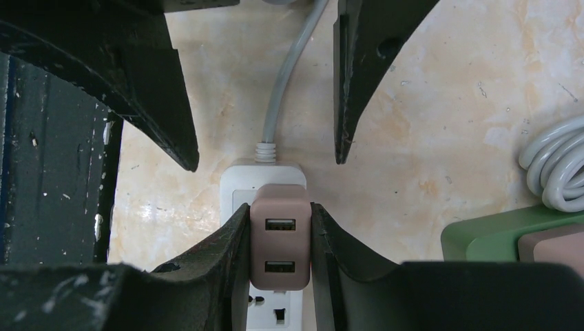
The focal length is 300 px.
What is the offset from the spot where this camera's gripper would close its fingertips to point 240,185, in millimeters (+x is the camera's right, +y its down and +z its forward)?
(-25, -11, 17)

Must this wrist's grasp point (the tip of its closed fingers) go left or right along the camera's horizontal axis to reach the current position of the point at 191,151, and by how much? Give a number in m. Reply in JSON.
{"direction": "left", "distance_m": 0.051}

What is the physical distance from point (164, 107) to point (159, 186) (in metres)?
0.081

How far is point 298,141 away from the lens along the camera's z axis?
0.196 meters

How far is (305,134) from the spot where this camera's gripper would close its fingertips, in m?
0.064

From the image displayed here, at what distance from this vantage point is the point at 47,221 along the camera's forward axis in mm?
198

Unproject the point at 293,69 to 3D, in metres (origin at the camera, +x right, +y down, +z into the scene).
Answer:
(0.000, -0.063, 0.192)

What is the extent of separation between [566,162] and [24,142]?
330 millimetres

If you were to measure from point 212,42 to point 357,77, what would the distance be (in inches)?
4.85

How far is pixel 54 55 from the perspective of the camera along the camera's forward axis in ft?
0.286

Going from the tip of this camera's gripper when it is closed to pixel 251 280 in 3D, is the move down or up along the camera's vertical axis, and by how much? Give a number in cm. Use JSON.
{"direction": "down", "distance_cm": 2.7}

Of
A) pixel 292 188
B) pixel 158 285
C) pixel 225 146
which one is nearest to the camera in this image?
pixel 158 285

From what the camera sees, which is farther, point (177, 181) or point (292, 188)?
point (177, 181)

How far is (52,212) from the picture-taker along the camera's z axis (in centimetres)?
19.8

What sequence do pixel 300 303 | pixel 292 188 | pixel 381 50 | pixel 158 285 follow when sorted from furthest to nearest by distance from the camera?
pixel 300 303 > pixel 292 188 > pixel 381 50 > pixel 158 285

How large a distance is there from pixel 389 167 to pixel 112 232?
19.3cm

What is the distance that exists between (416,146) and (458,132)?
29 mm

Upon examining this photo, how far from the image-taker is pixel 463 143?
0.646ft

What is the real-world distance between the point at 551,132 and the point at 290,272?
0.576 ft

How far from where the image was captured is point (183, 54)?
0.625 feet

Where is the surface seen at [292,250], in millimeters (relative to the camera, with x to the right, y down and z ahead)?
(0, 34, 123)

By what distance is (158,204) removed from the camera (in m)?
0.200

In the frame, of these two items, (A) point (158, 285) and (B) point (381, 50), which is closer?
(A) point (158, 285)

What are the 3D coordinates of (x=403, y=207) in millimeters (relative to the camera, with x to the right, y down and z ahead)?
(76, 27, 201)

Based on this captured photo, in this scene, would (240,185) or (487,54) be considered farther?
(487,54)

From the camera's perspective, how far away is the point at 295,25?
189 millimetres

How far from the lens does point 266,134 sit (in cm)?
19.2
